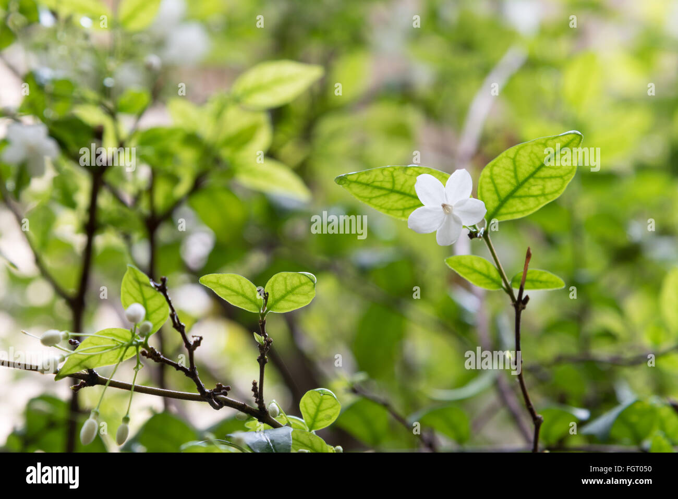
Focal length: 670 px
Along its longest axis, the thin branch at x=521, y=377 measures seven centimetres.
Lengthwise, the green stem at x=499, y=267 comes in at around three centimetres.
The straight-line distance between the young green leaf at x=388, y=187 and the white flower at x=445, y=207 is two centimetres.
